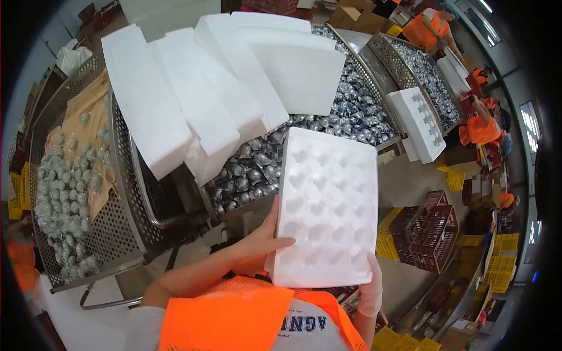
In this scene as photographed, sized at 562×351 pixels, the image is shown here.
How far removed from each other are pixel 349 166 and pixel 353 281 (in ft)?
0.987

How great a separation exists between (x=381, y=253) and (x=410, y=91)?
1401 mm

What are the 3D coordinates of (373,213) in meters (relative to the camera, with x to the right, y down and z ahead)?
(0.254, 0.085, 0.414)

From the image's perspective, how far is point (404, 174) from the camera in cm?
176.0

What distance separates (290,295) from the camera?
9.11 inches

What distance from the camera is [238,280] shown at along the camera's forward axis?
0.335 meters

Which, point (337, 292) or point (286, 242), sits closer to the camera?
point (286, 242)

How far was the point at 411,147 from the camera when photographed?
70.1cm

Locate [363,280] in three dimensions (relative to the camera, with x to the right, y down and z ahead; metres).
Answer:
(0.217, 0.247, 0.357)

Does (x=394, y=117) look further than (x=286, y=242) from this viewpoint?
Yes

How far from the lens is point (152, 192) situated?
1.630 feet

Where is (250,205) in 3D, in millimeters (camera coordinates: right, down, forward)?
(-78, 75, 555)

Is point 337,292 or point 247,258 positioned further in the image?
point 337,292

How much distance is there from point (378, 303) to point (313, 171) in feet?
1.311

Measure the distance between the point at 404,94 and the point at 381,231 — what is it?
120.2cm

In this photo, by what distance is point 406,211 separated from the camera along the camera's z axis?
128.0cm

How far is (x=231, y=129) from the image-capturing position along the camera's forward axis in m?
0.307

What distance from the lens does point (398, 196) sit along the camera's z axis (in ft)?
5.558

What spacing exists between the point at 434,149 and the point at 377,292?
2.502ft

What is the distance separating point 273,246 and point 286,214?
0.241ft

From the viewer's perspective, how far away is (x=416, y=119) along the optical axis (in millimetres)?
628
